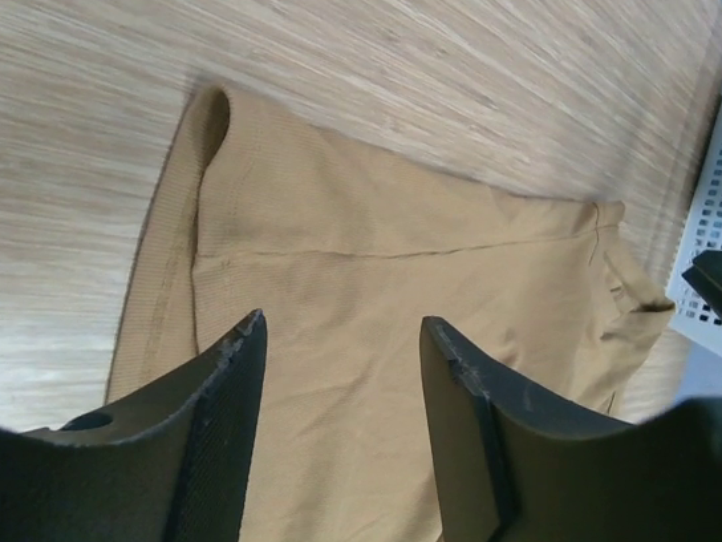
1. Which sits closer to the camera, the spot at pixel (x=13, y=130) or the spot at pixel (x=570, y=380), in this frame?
spot at pixel (x=13, y=130)
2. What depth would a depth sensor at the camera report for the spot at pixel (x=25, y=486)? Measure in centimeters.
4
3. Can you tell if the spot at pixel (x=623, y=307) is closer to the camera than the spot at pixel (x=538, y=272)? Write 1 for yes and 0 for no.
0
